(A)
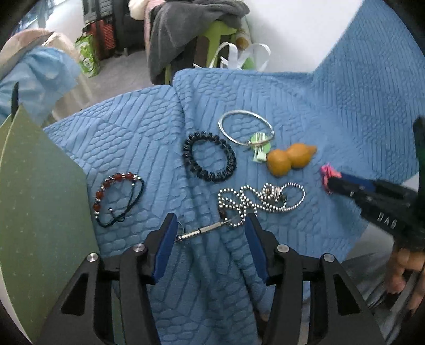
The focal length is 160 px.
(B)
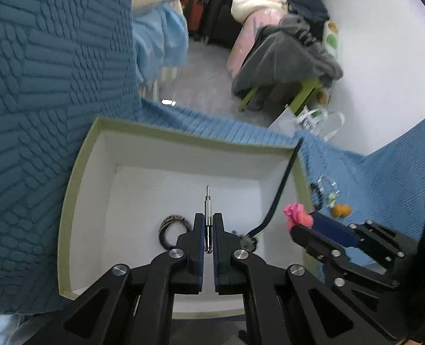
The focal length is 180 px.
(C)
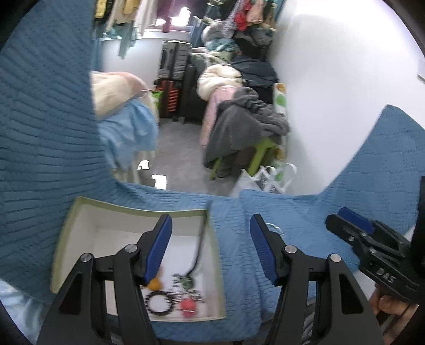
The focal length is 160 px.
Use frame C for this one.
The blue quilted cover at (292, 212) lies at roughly forty-seven centimetres from the camera.
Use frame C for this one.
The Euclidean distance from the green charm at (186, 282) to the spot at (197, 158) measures one hundred five centimetres.
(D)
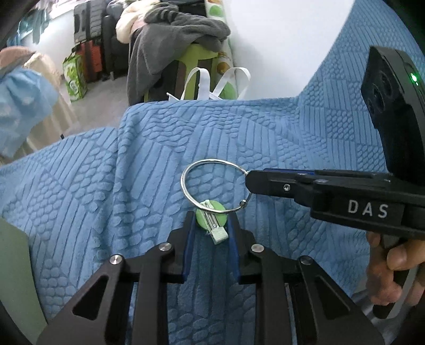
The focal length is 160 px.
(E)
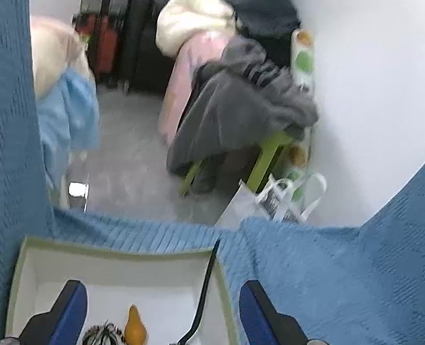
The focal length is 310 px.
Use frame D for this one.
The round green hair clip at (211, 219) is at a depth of twelve centimetres.
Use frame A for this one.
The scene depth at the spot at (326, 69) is twenty-six centimetres.
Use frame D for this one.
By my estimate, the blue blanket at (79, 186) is twelve centimetres from the camera.
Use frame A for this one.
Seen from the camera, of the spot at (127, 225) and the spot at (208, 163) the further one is the spot at (208, 163).
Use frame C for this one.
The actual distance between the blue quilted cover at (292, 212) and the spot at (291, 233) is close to nine centimetres.
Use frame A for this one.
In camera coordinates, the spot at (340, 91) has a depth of twenty-five centimetres.
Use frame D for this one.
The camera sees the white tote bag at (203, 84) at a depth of thirty-two centimetres.
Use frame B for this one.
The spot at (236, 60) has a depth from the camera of one hundred one centimetres.
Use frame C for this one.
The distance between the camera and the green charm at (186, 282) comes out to twenty-five centimetres.
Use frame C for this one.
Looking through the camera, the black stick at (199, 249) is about twenty-six centimetres away.
